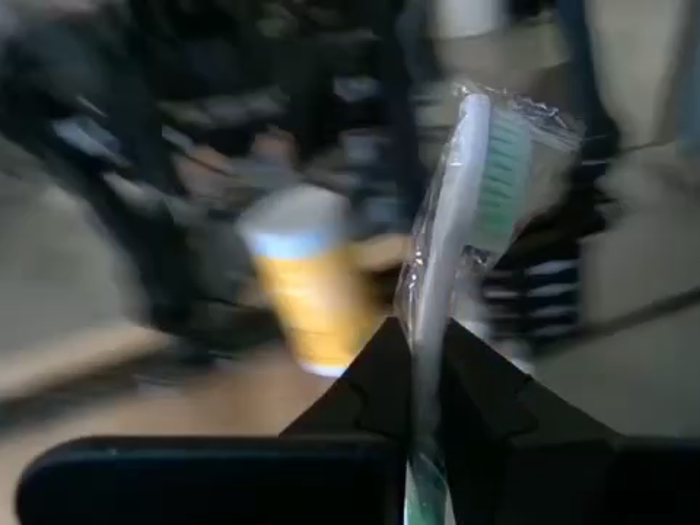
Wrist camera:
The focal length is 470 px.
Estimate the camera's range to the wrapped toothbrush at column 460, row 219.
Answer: From where the picture was taken, the wrapped toothbrush at column 460, row 219 is about 0.090 meters away.
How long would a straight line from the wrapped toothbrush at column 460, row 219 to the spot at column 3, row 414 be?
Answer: Straight-line distance, the wrapped toothbrush at column 460, row 219 to the spot at column 3, row 414: 0.864 meters.
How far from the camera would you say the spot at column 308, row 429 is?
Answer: The distance between the lens and the spot at column 308, row 429 is 0.062 meters.
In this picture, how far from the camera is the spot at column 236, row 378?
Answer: The distance between the camera and the spot at column 236, row 378 comes out to 0.659 meters.
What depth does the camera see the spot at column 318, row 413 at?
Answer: The distance between the camera and the spot at column 318, row 413 comes out to 0.066 meters.
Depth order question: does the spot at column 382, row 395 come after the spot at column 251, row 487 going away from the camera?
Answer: Yes.
